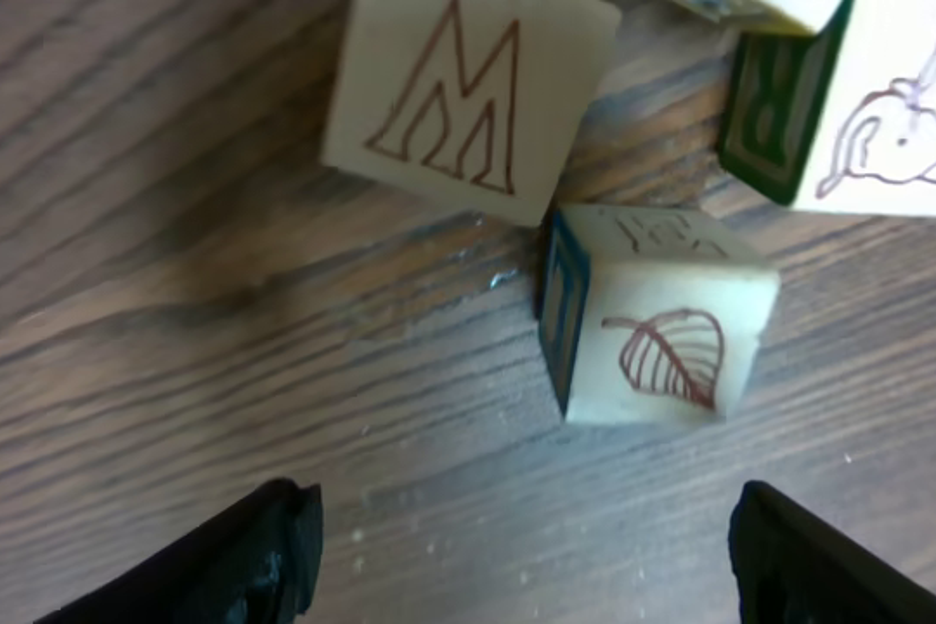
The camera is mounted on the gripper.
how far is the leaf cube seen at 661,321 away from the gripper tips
0.042 m
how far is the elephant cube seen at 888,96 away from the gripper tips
0.083 m
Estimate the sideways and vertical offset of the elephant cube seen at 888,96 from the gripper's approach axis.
0.051 m to the right and 0.066 m up
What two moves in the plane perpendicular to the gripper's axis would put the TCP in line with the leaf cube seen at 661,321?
0.025 m to the right and 0.033 m up
